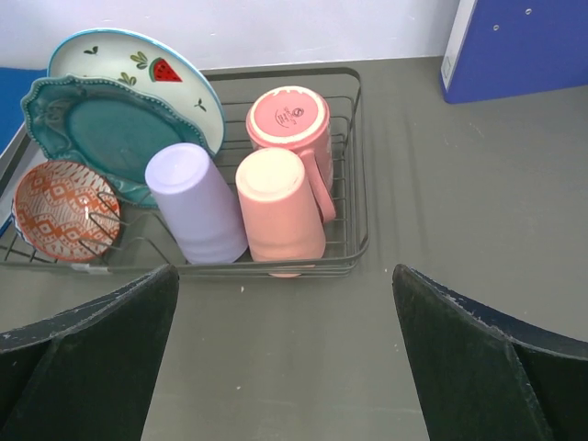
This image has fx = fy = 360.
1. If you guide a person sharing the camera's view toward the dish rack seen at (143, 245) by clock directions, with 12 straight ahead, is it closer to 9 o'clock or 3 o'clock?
9 o'clock.
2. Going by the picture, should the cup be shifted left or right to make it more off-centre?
Left.
